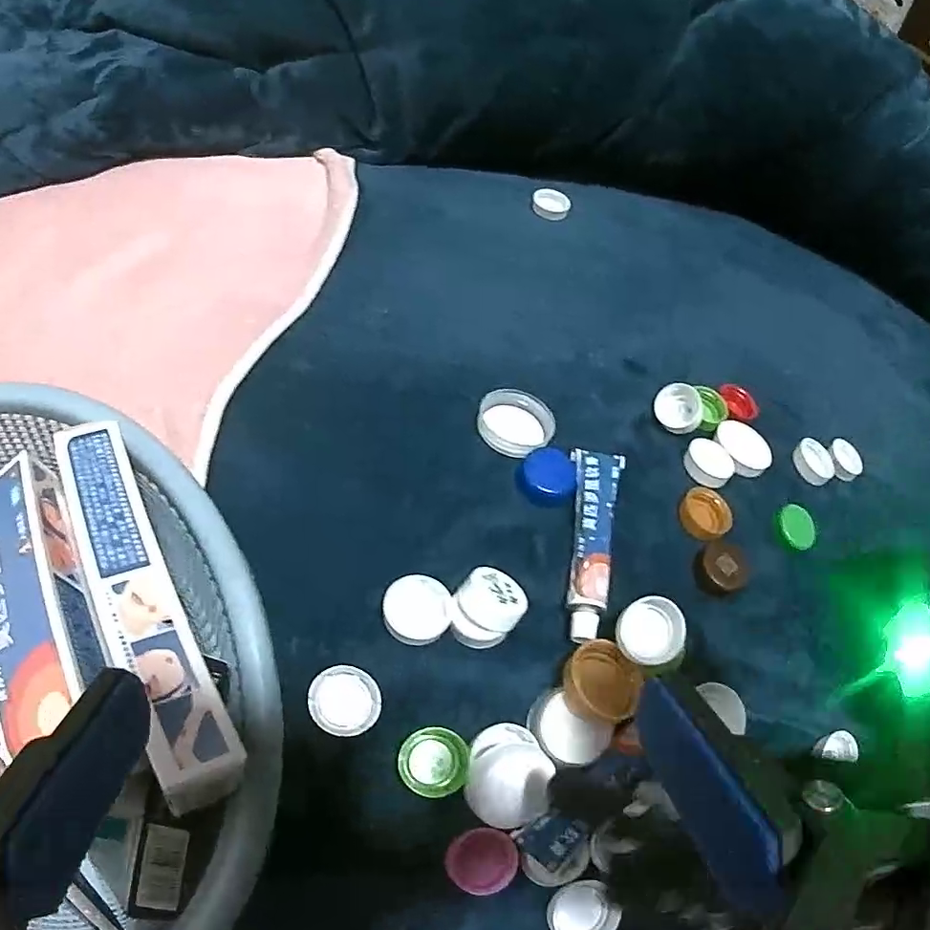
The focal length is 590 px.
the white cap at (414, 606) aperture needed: 0.028 m
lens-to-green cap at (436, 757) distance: 0.222 m
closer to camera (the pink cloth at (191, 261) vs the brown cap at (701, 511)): the brown cap
